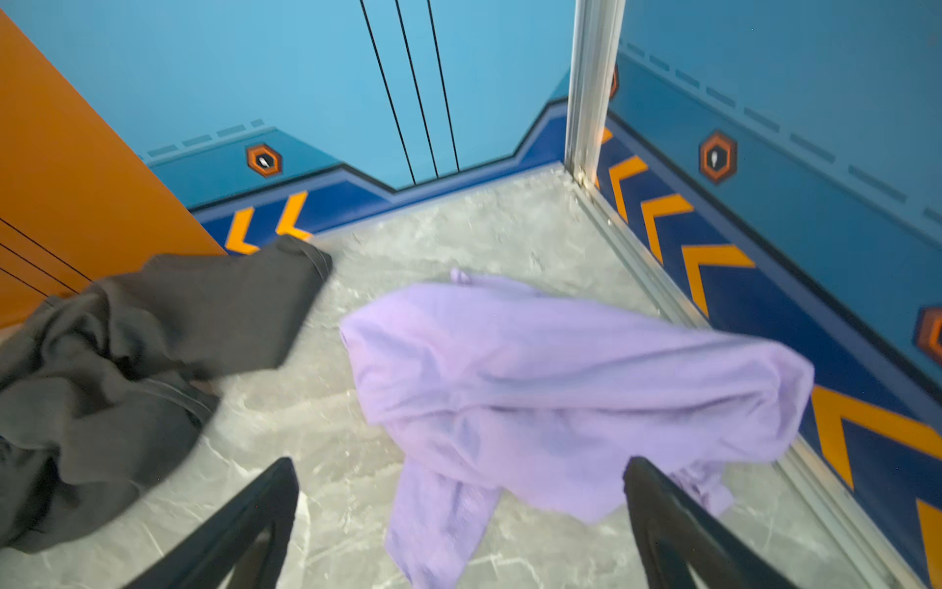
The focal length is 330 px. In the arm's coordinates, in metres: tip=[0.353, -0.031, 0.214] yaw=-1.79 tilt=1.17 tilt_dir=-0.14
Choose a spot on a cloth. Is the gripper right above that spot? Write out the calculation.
Cloth: pixel (521, 387)
Going straight down, the gripper lands at: (504, 541)
Gap right in the picture ≈ 0.026 m
Gap up in the picture ≈ 0.091 m
Picture right, in the arm's axes = (cos(yaw), sin(yaw)) = (cos(-1.79), sin(-1.79)) = (-0.217, -0.976)
Picture up, in the arm's axes = (-sin(yaw), cos(yaw)) = (0.976, -0.217)
Move = gap right * picture right + gap up * picture up = 0.026 * (-0.217, -0.976) + 0.091 * (0.976, -0.217) = (0.083, -0.045) m
Goal = tip + move = (0.353, -0.031) + (0.083, -0.045) = (0.436, -0.076) m
Length of the move = sqrt(0.083^2 + (-0.045)^2) = 0.094 m
Lined up (within 0.02 m)? 0.094 >= 0.02, so no
